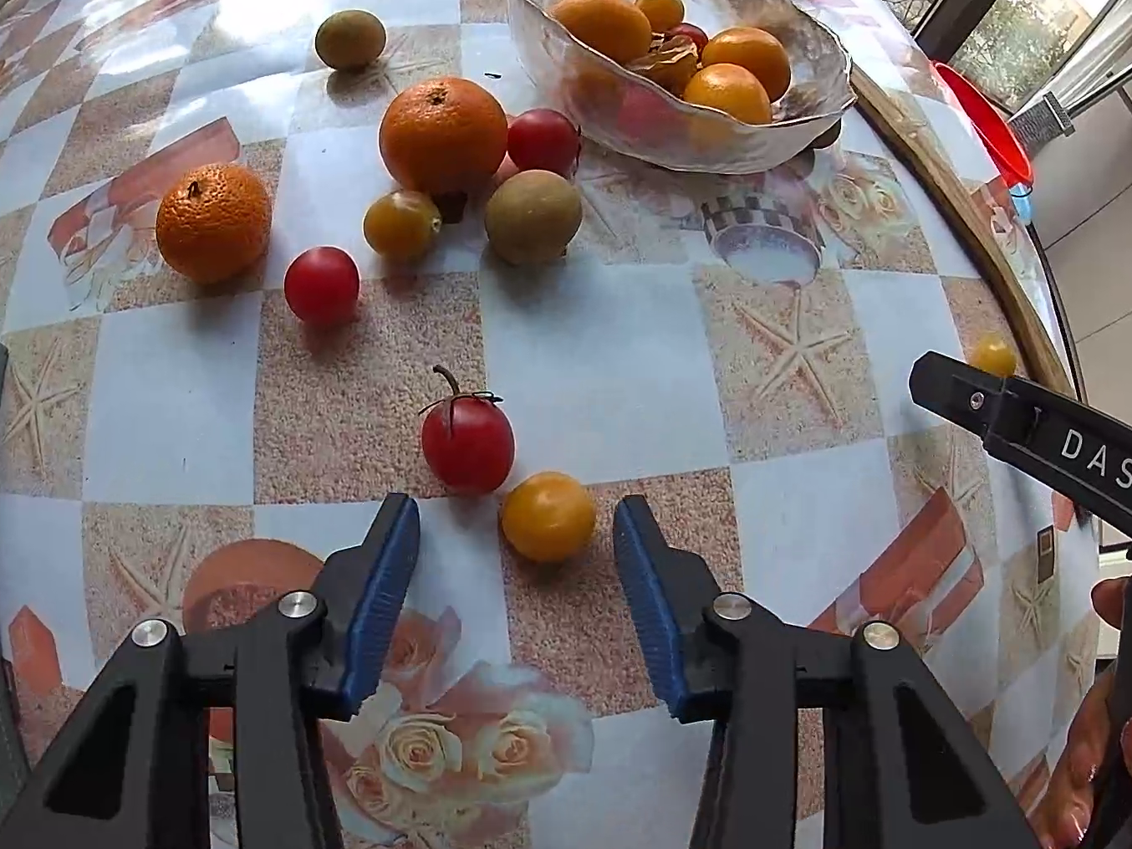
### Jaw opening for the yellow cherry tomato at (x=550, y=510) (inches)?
0.9

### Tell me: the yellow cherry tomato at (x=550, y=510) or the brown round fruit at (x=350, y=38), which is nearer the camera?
yellow cherry tomato

